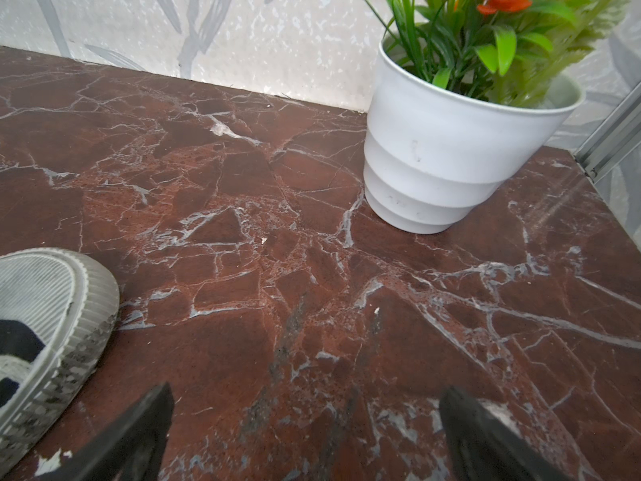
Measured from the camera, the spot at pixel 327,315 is 19.1 centimeters away.
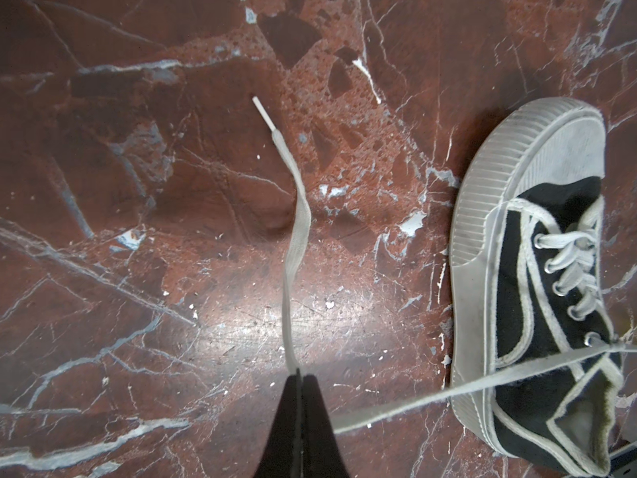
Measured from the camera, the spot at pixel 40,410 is 13.6 centimeters away.
